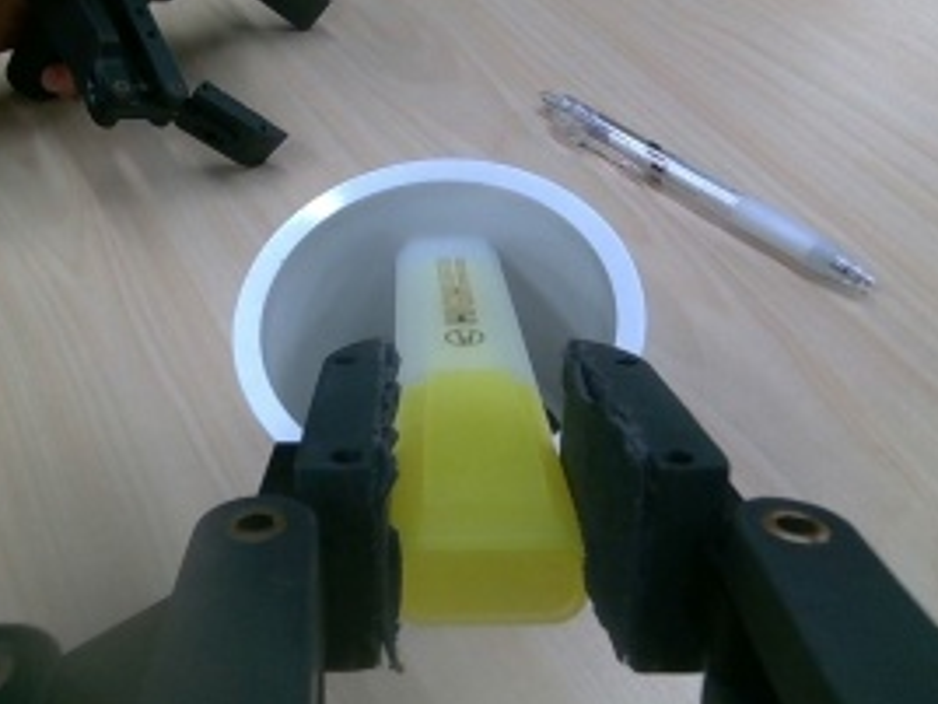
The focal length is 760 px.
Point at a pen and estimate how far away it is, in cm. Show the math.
Pixel: (586, 127)
Edges: (545, 105), (874, 284)
Size in the image = sqrt((874 - 545)^2 + (284 - 105)^2) = 375 px
Physical size ≈ 14.4 cm
Distance from the camera = focal length * physical size / size in the image = 760 * 14.4 / 375 = 29.2 cm
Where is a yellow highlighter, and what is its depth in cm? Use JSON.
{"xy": [481, 506], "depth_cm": 9.1}
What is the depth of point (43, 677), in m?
0.057
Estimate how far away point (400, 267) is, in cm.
18.5
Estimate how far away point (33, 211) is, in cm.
33.1
